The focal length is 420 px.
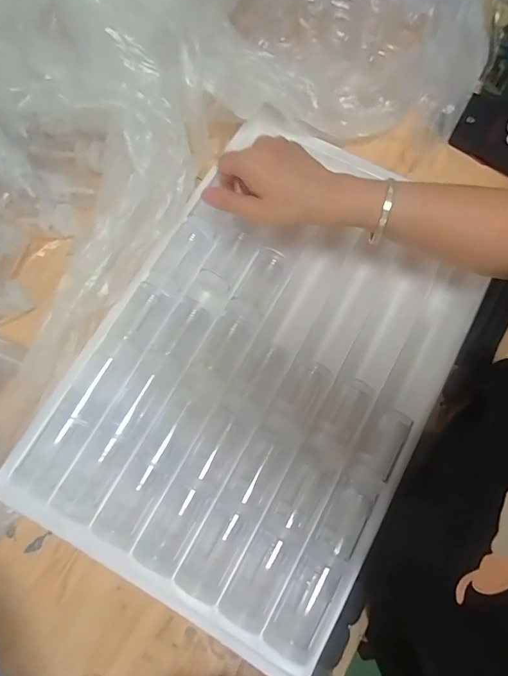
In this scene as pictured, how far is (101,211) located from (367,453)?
0.36 m

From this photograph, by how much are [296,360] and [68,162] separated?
0.36 m

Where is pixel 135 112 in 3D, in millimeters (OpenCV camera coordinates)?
(-108, -207, 405)

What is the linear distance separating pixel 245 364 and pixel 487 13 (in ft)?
1.58

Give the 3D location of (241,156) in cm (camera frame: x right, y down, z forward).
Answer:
(-1.0, -15.8, 37.6)

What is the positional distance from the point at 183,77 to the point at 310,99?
5.47 inches

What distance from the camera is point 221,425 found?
0.39 meters

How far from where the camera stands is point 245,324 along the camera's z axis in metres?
0.42

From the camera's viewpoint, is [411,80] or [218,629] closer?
[218,629]

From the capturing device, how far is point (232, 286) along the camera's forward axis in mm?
451

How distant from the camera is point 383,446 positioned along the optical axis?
37.5 centimetres

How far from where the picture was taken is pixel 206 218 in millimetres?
454

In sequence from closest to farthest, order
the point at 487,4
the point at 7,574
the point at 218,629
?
the point at 218,629 < the point at 7,574 < the point at 487,4

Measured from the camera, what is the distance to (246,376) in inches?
15.87

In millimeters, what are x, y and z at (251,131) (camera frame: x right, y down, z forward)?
(-2, -251, 529)

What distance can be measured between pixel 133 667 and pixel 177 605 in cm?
6.9

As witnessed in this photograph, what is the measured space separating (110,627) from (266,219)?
0.39m

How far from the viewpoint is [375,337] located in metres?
0.42

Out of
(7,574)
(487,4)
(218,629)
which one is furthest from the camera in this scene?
(487,4)

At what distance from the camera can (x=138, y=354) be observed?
1.394 ft

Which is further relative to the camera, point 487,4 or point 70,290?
point 487,4

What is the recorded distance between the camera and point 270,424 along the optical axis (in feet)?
1.28

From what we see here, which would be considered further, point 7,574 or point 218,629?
point 7,574
